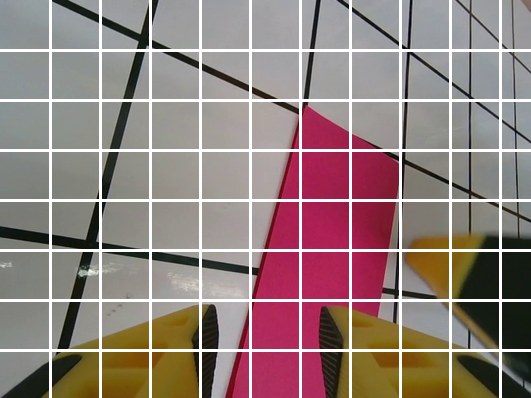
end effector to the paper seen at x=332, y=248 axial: 10.2 cm
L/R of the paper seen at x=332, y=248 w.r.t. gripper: right
